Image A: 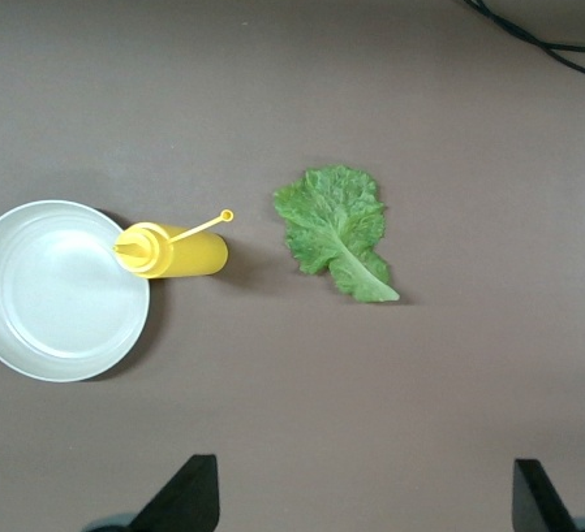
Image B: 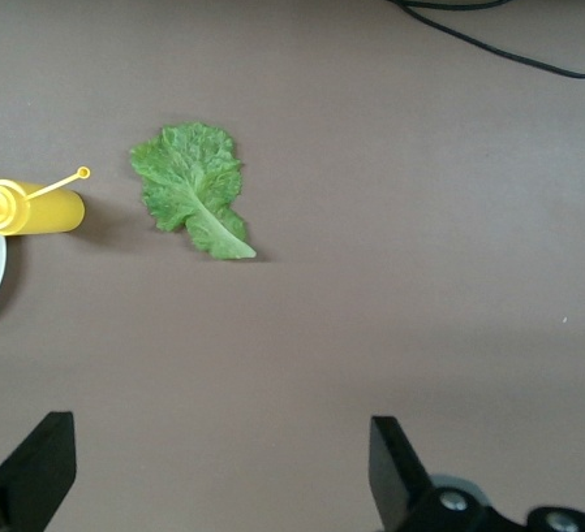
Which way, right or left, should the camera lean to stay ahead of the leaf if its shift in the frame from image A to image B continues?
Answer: left
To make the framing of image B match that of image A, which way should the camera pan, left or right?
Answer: left
